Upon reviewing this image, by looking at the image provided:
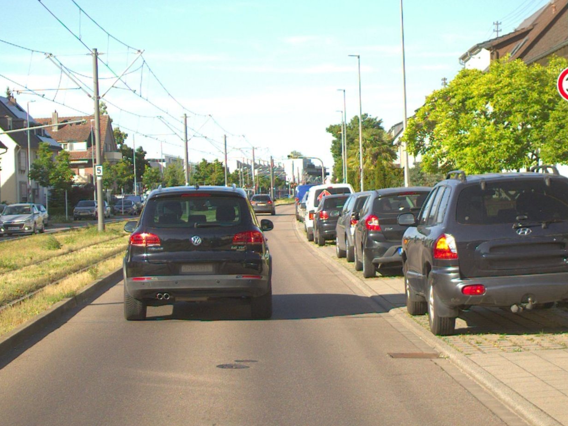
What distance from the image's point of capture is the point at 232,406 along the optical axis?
469 inches

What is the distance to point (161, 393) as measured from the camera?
12.6 m

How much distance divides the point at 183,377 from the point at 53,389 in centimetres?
131

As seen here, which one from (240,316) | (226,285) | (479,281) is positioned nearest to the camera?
(479,281)

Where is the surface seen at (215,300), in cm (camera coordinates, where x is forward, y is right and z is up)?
(1862, -81, -102)

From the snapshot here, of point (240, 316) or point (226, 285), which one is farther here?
point (240, 316)

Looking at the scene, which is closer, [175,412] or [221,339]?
[175,412]

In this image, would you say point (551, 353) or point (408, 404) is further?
point (551, 353)

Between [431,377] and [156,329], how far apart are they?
5547mm

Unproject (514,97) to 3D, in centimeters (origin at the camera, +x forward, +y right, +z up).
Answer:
(4517, 653, 324)

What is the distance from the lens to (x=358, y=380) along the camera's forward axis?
1334 centimetres

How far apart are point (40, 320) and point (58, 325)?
25 cm

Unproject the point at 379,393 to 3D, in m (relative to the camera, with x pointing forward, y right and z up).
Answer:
(12.75, 0.77, -1.44)

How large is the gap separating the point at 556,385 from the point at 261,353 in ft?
12.6

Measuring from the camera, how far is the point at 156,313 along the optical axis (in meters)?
19.3

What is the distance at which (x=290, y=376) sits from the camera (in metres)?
13.8

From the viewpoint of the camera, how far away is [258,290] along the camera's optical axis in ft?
61.4

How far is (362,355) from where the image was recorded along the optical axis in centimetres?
1551

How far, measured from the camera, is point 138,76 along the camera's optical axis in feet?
201

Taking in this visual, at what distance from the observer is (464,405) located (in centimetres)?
1207

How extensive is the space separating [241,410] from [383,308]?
10039 millimetres

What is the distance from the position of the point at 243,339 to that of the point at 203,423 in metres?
6.37

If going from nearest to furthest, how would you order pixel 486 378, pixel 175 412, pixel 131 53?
1. pixel 175 412
2. pixel 486 378
3. pixel 131 53
